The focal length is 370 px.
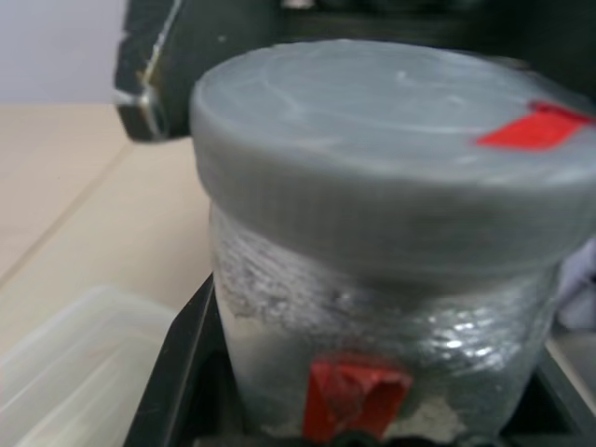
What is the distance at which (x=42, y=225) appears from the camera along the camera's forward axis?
33.2 centimetres

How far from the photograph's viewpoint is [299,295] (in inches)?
2.25

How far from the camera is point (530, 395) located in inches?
2.54

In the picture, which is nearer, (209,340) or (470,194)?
(470,194)

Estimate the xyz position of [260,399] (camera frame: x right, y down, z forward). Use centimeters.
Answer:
(-0.6, 2.9, 6.0)

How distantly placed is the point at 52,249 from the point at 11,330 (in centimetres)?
9.1

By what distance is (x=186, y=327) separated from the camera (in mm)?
66

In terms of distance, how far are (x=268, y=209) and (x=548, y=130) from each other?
40 mm

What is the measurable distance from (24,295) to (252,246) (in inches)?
10.98

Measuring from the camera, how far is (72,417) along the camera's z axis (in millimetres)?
186

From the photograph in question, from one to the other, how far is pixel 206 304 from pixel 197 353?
0.41 inches

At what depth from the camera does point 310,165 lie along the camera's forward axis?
47mm

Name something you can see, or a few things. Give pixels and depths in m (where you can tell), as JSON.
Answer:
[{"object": "jar", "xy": [372, 317], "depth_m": 0.055}, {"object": "clear box", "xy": [65, 363]}]

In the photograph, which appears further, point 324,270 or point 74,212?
point 74,212

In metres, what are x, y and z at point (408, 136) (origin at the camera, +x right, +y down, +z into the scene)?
(0.015, -0.012, 0.049)

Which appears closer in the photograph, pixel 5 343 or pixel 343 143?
pixel 343 143

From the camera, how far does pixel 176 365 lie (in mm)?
61

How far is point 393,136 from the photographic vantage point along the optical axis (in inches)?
1.92
